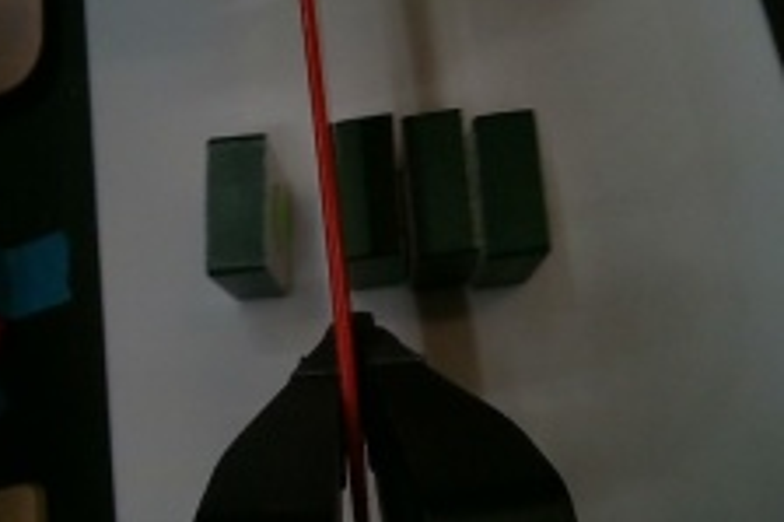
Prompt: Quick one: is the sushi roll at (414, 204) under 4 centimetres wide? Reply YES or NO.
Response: YES

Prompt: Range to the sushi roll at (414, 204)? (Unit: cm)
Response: 17 centimetres

